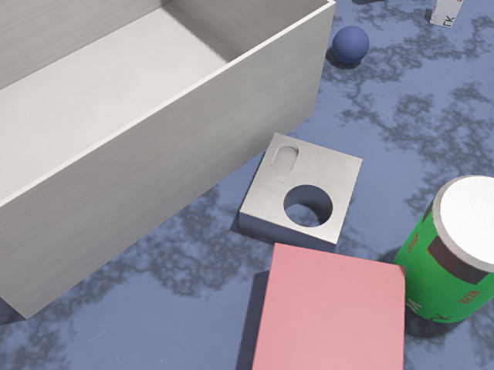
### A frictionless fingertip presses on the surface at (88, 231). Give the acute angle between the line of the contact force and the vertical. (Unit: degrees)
90

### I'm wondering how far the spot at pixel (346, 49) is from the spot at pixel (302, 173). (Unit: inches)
6.8

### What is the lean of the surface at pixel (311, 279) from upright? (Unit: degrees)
90

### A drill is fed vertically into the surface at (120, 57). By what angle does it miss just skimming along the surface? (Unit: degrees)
90

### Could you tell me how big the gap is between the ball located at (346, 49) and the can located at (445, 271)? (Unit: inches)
8.3

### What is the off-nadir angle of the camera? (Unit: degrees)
33

